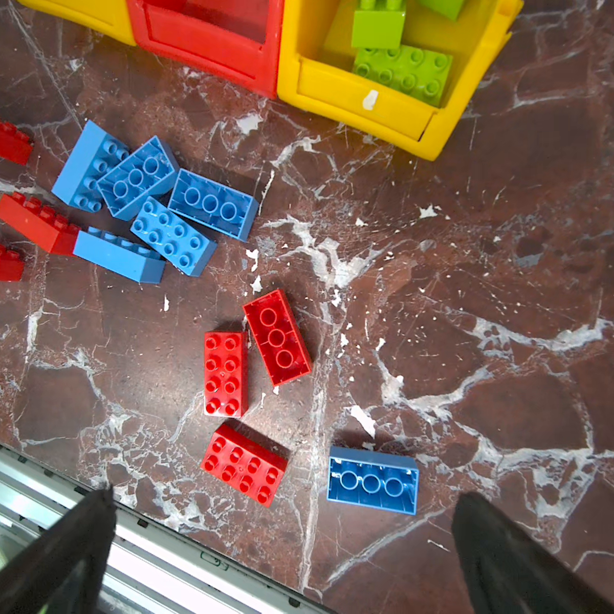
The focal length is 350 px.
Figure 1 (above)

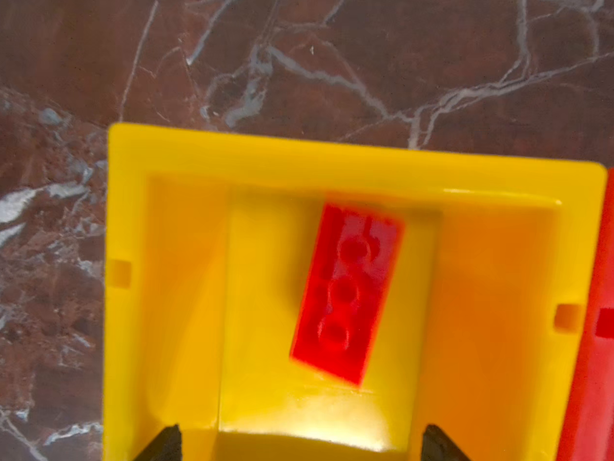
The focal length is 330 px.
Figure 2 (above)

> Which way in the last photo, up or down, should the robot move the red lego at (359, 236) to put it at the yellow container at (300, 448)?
down
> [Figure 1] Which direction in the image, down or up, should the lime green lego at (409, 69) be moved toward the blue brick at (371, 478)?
down
